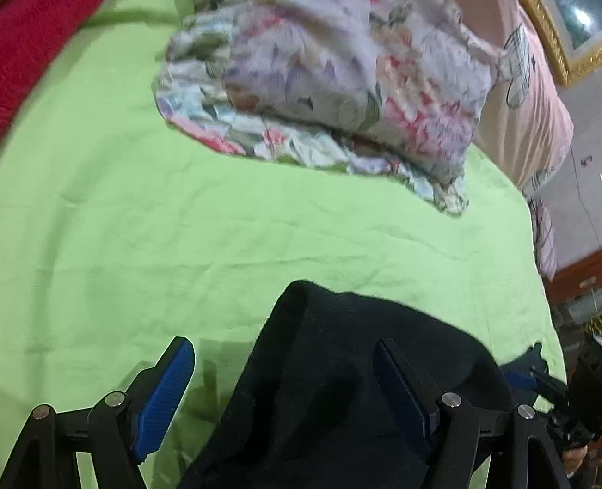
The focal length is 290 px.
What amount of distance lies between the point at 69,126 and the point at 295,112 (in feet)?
0.606

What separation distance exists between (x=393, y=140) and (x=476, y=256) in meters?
0.240

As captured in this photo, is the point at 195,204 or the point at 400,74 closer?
the point at 195,204

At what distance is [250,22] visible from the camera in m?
0.193

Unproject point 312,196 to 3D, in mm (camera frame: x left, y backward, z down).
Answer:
(-10, -228, -39)

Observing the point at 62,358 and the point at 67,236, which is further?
the point at 67,236

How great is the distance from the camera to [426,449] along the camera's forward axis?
5.8cm

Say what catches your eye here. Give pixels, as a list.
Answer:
- raised black cloth (326, 417)

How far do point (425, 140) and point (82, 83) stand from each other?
33.4 centimetres

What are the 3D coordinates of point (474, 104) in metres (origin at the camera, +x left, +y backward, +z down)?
(-0.227, -0.289, -0.185)

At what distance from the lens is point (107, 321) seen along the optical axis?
11.4cm

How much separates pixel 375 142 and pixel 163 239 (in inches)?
9.15

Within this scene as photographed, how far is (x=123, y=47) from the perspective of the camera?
0.571 ft

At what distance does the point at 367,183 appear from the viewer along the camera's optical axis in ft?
0.911

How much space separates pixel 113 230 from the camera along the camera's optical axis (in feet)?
0.438

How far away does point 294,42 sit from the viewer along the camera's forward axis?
0.199 meters

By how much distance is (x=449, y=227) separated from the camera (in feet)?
1.169

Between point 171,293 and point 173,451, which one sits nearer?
point 173,451
